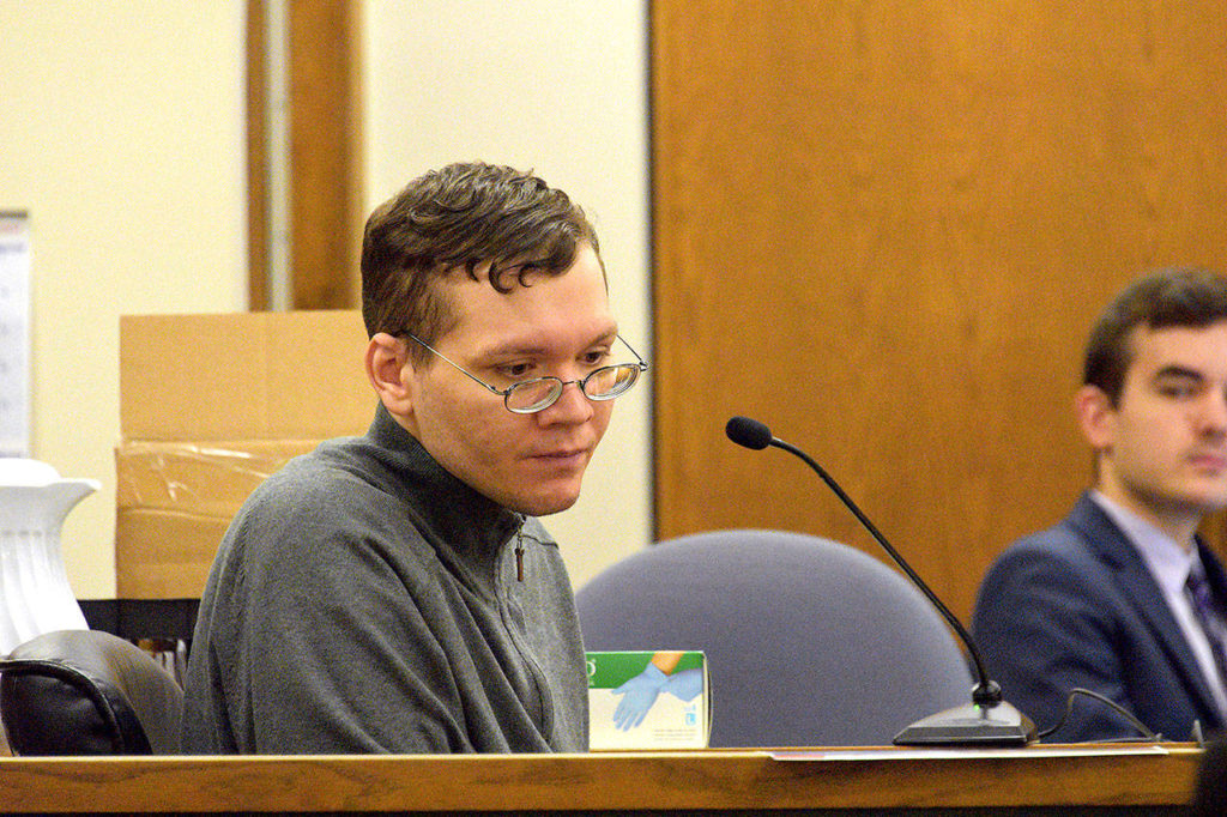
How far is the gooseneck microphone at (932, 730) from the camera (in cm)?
523.4
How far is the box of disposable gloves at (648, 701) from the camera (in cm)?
551.8
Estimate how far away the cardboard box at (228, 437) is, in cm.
580.0
